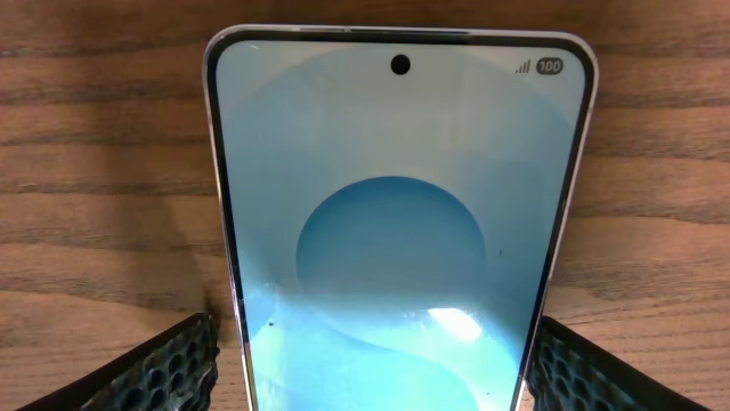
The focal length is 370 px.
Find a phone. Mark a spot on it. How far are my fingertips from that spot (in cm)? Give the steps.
Where the fingertips would meet: at (364, 337), depth ≈ 9.5 cm
Phone: at (399, 133), depth ≈ 7.0 cm
Forward = object depth - fingertip depth = 7.0 - 9.5 = -2.5 cm
Right of the fingertips ≈ 0.7 cm
Down from the fingertips ≈ -4.8 cm
Total distance = sqrt(forward^2 + right^2 + down^2) = sqrt((-2.5)^2 + 0.7^2 + (-4.8)^2) = 5.5 cm
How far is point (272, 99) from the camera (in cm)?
6.8
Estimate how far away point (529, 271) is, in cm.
8.2
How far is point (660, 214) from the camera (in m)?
0.084
